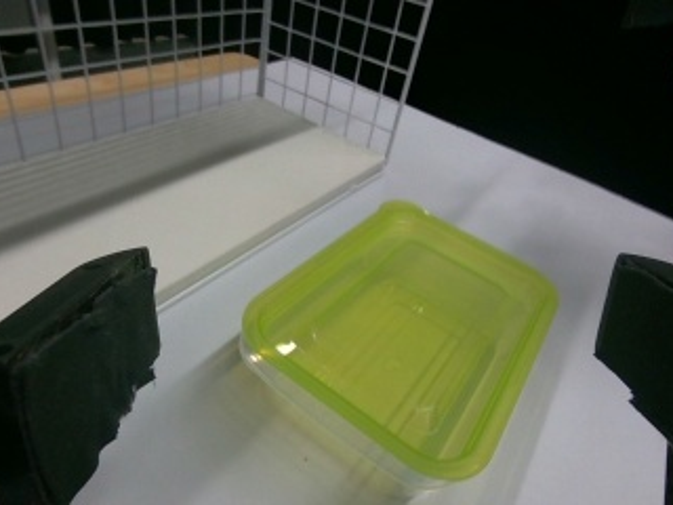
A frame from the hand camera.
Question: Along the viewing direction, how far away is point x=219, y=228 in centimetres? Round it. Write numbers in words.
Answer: twenty-nine centimetres

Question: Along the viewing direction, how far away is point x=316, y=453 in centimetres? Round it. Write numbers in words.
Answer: twenty centimetres

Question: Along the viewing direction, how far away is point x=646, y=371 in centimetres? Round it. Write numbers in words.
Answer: eight centimetres

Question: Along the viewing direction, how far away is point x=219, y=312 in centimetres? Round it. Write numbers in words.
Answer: twenty-five centimetres

